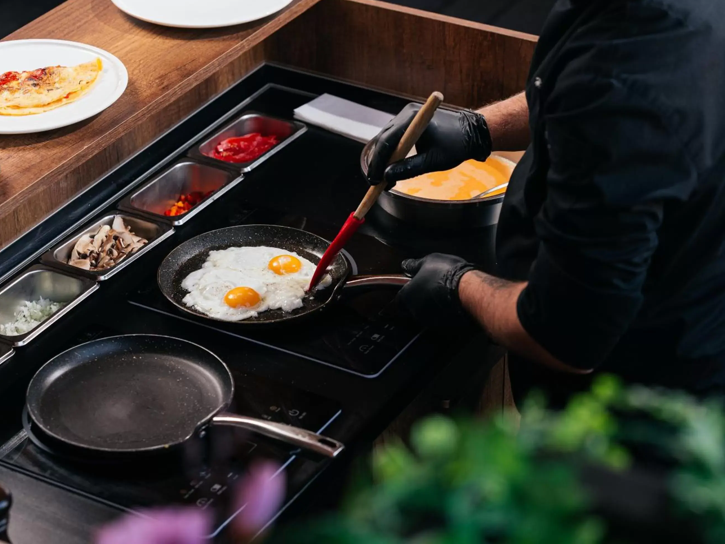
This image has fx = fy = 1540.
In actual size, the bigger of the red silicone spatula and the black frying pan @ column 142, row 397 is the black frying pan.
The black frying pan @ column 142, row 397 appears at a camera distance of 6.2 feet.
